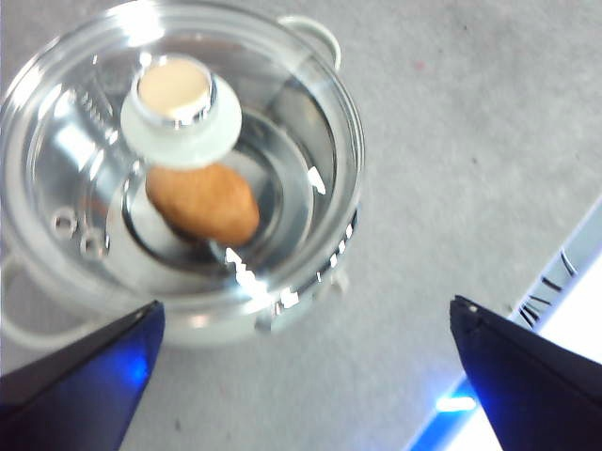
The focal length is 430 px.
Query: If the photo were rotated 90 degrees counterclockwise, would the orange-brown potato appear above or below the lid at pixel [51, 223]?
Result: above
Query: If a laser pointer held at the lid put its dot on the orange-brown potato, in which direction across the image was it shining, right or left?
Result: right
